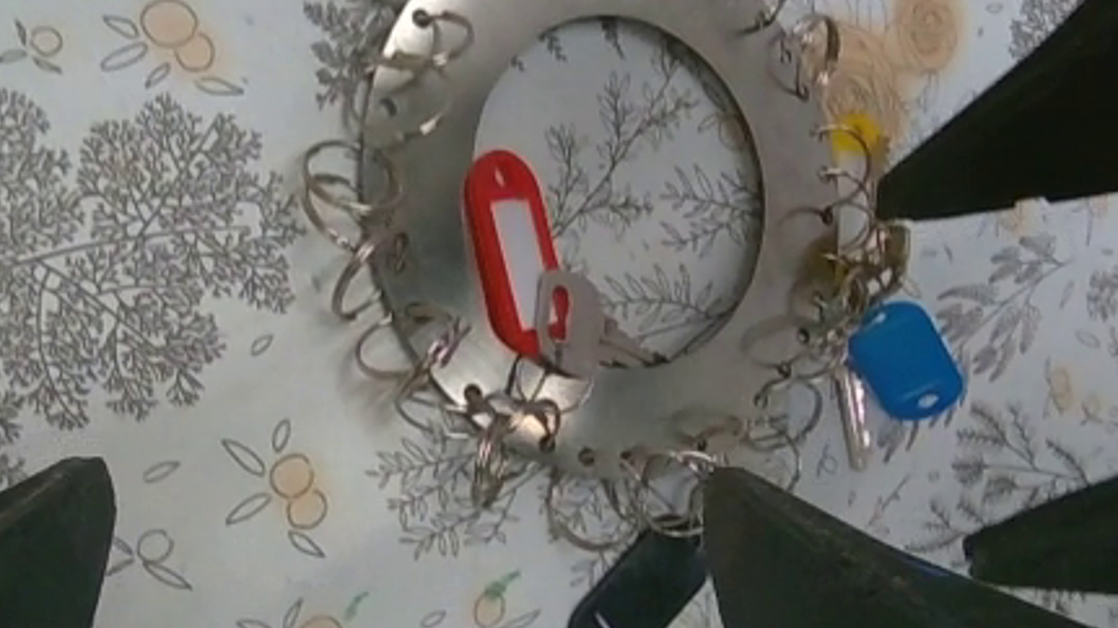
Prompt: Please estimate the real-world length of the red-tagged key, taking its longest visible dimension. Answer in cm. Leave out the unit.
Response: 5

Prompt: So which is further, the yellow tag near (x=862, y=144) or the red-tagged key?
Response: yellow tag

Prompt: In this picture, how far from the camera is the blue tag near (x=896, y=351)? Answer in cm. Leave out the unit.
Response: 28

